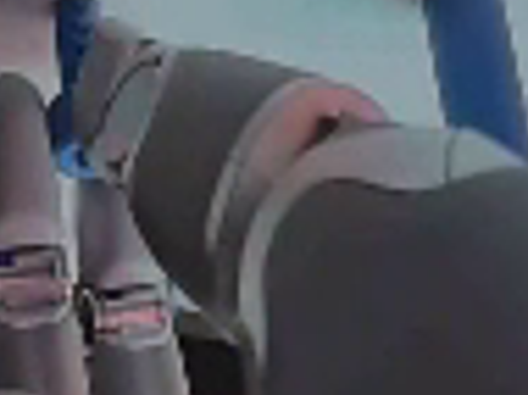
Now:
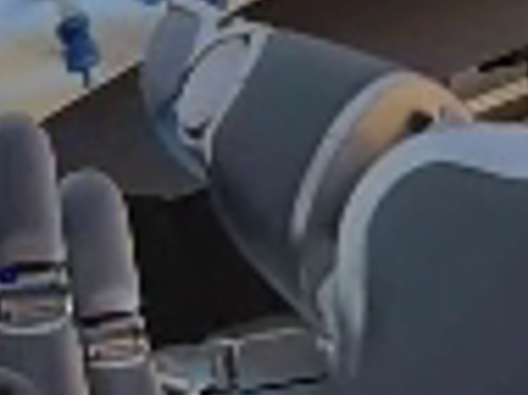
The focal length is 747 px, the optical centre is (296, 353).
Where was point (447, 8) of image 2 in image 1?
out of view
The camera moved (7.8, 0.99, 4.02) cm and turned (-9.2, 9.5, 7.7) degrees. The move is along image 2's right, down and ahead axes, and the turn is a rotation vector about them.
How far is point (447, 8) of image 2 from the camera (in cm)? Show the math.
In image 1: out of view, so can't triangulate
Depth ≈ 47.2 cm
